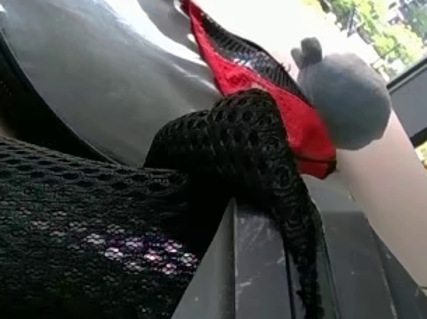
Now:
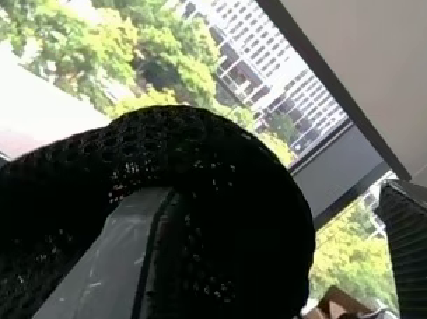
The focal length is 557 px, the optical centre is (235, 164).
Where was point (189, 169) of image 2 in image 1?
moved
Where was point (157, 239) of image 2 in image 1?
on the gripper
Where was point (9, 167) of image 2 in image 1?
on the gripper
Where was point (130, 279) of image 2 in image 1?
on the gripper
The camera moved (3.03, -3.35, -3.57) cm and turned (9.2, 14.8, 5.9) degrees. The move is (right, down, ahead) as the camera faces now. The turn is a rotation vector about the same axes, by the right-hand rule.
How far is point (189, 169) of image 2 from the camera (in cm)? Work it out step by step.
Match in image 1: it moved, so can't triangulate
Depth ≈ 10.0 cm
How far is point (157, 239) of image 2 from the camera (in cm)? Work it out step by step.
Match in image 1: it moves with the camera, so can't triangulate
Depth ≈ 7.6 cm
